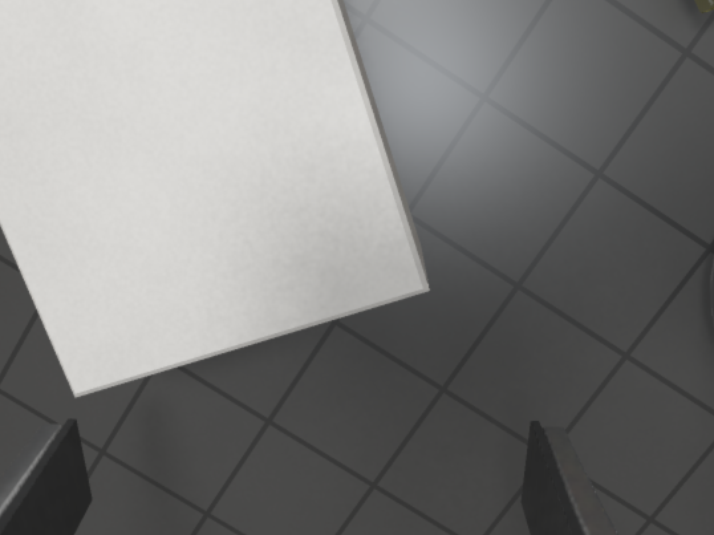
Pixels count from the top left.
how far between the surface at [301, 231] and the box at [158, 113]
2.6 cm.
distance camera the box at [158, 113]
9.3 cm.
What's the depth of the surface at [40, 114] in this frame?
9.4 cm.
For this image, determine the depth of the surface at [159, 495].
14.6 cm.
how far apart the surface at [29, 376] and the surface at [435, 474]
8.8 cm.
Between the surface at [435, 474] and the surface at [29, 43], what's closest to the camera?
The surface at [29, 43].
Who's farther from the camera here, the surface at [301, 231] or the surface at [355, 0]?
The surface at [355, 0].
